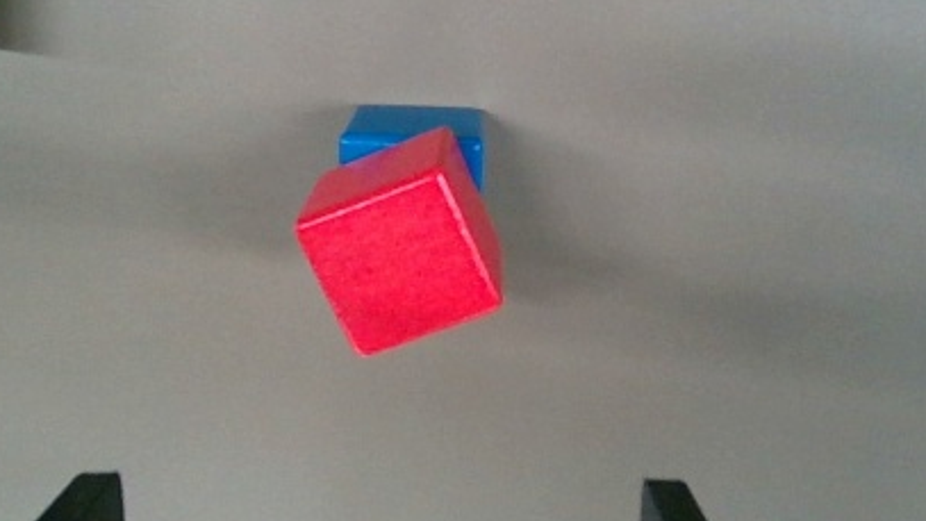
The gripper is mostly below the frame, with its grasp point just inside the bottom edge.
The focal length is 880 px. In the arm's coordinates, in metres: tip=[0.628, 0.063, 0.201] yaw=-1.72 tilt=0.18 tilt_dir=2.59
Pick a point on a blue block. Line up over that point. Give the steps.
Blue block: pixel (381, 126)
Where the gripper would land: (434, 279)
Error right in the picture ~ -0.023 m
Error up in the picture ~ 0.034 m
Picture right, in the arm's axes = (cos(yaw), sin(yaw)) = (cos(-1.72), sin(-1.72)) = (-0.149, -0.989)
Picture up, in the arm's axes = (-sin(yaw), cos(yaw)) = (0.989, -0.149)
Move = error right * picture right + error up * picture up = -0.023 * (-0.149, -0.989) + 0.034 * (0.989, -0.149) = (0.037, 0.018) m
New position = tip + move = (0.628, 0.063) + (0.037, 0.018) = (0.665, 0.081) m
Distance to move = sqrt(0.037**2 + 0.018**2) = 0.041 m
Lined up before moving (within 0.02 m)? 0.041 >= 0.02, so no
